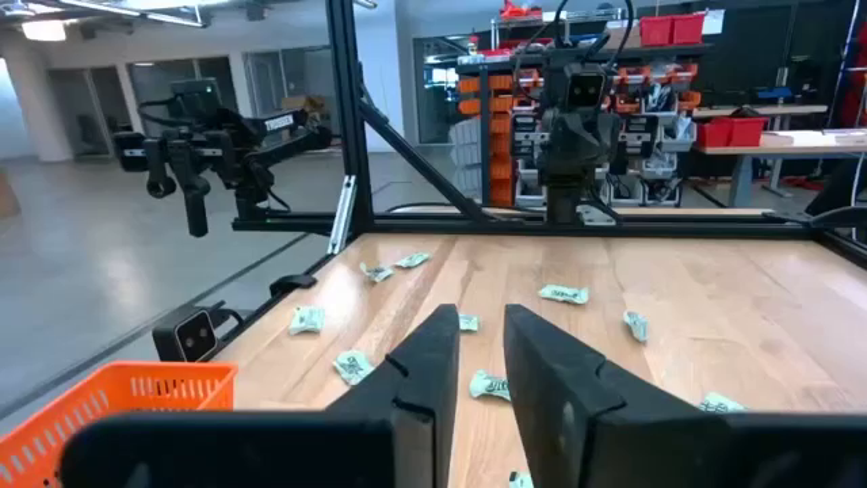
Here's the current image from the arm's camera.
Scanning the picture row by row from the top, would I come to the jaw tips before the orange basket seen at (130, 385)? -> yes
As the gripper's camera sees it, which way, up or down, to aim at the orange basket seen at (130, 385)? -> down
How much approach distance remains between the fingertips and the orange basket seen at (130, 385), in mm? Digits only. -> 170
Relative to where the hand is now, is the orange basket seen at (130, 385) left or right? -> left
